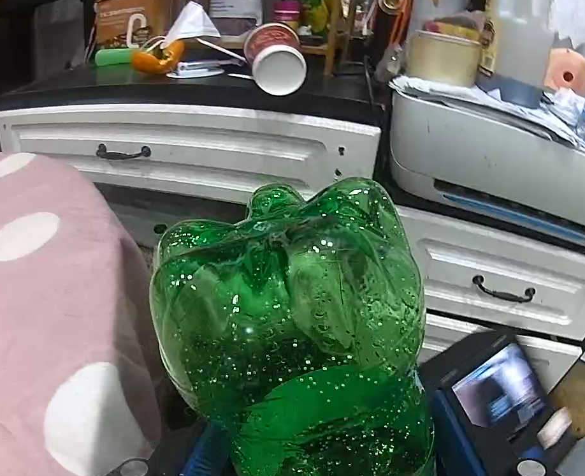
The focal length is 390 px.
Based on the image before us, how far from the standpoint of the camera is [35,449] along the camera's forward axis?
0.429 ft

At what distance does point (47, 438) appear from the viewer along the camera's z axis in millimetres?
137

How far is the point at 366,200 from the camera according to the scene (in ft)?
0.316

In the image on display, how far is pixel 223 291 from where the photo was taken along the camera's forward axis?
0.252 ft

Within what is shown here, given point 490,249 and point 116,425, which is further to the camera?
point 490,249

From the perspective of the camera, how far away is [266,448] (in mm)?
82

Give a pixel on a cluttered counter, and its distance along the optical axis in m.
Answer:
(219, 81), 0.538 m

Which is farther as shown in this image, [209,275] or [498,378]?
[498,378]

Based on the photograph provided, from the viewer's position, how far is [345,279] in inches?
2.99

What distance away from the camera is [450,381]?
6.58 inches

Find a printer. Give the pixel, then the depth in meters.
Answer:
(517, 171), 0.426 meters

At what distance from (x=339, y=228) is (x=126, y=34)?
92.3 cm

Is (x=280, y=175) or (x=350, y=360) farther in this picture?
(x=280, y=175)

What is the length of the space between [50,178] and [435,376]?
396mm

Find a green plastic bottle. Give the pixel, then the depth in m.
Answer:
(295, 344), 0.075 m

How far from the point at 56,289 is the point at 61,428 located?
0.104 meters

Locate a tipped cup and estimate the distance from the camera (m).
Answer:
(276,56), 0.443 m

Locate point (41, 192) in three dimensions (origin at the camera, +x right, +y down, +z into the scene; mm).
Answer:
(-249, -54, 329)

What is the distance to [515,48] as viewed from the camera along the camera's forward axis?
0.408 meters

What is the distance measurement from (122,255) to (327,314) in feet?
0.725

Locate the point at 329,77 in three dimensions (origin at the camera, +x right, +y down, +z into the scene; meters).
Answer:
(0.054, -0.260, 0.592)
